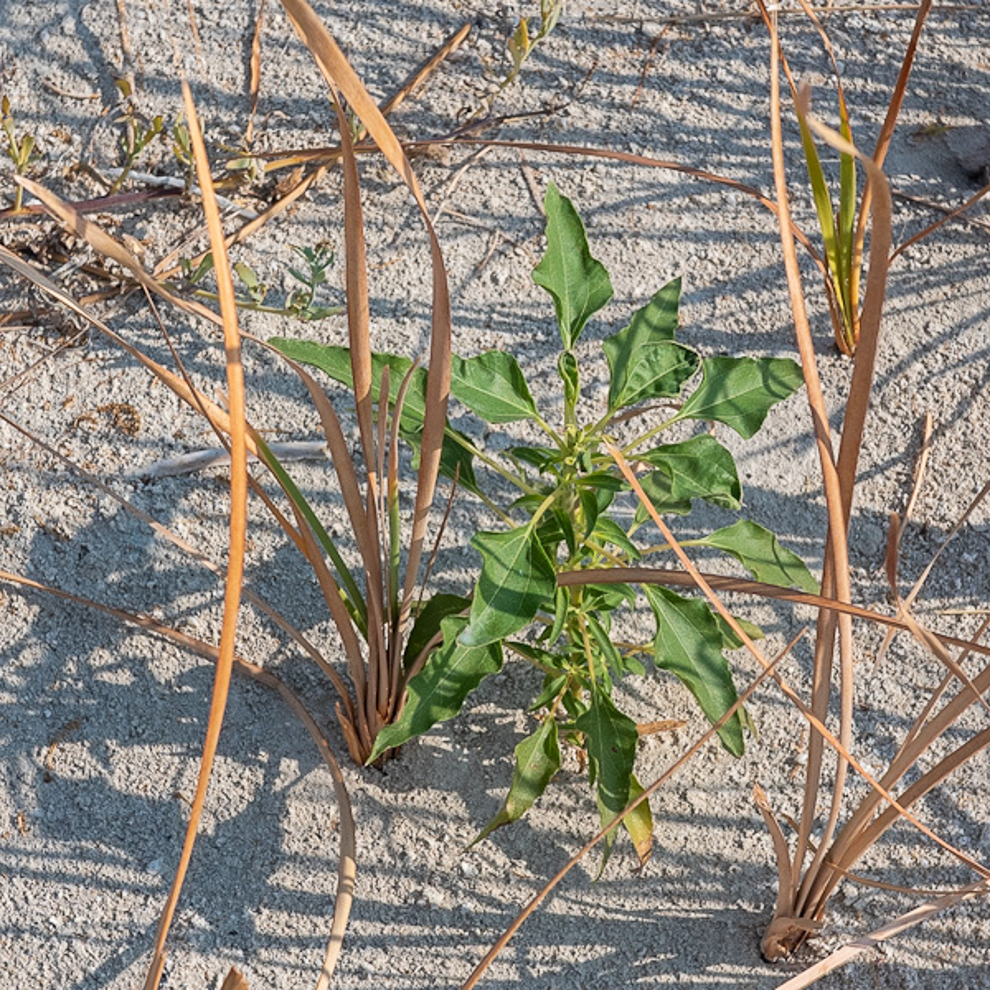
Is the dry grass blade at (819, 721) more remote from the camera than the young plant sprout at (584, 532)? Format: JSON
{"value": false}
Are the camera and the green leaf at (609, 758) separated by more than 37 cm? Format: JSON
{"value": true}
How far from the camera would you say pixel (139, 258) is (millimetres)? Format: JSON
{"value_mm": 1084}
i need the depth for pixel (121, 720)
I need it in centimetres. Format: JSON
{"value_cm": 94.8}
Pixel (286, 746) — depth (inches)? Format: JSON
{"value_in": 37.2}
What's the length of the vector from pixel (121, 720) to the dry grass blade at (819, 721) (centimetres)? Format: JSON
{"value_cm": 39.4}
